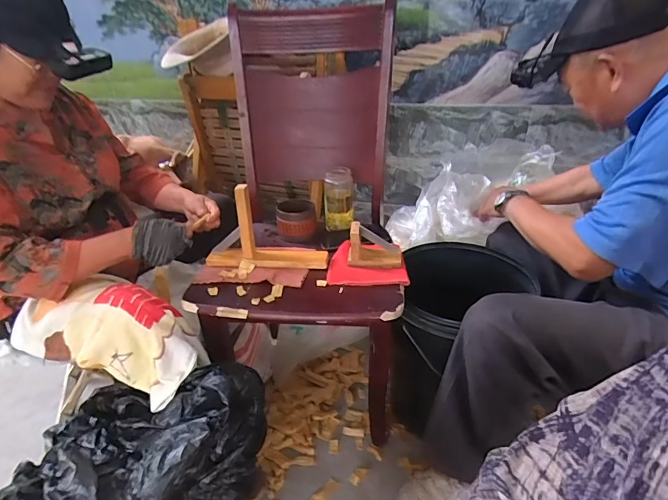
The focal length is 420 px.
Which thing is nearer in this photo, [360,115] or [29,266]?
[29,266]

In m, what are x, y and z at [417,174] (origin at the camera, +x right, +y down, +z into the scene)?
(0.330, -0.298, 1.642)

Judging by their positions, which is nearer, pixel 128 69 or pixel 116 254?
pixel 116 254

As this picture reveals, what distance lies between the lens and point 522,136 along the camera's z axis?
4.761ft

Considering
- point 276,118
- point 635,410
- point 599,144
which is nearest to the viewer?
point 635,410

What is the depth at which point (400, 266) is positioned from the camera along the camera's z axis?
866 millimetres

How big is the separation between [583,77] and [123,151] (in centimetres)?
103.3

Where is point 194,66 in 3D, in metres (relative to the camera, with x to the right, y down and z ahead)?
(-0.519, -0.680, 1.541)

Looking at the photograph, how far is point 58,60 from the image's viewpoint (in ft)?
2.331

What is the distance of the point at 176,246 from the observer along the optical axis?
0.829 metres

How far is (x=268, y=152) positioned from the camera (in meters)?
1.059

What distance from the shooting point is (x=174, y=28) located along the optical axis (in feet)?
5.474

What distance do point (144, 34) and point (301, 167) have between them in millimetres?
1172

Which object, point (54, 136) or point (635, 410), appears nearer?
point (635, 410)

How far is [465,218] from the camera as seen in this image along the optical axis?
3.630 feet

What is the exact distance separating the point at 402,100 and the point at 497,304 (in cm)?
109.7

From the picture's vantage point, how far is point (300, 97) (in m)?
1.026

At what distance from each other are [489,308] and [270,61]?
1.211 m

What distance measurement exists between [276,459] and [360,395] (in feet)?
0.913

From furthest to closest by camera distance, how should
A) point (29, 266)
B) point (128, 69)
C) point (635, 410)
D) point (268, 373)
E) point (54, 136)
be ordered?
point (128, 69) > point (268, 373) > point (54, 136) > point (29, 266) > point (635, 410)

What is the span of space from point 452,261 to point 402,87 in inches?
31.74

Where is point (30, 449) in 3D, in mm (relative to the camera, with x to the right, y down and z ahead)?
(-745, 488, 1019)

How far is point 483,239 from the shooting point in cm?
102.8
